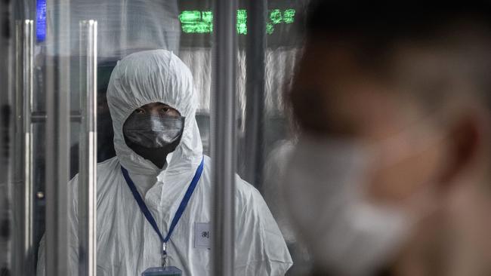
the protective suit hood width: 0.23 m.
width across the black face mask at (153, 136): 0.16 m.
the protective suit hood real-world length: 0.34 m.
the protective suit hood z-depth: 2.77 m.
the black face mask at (153, 136) depth (from camera): 2.75 m.
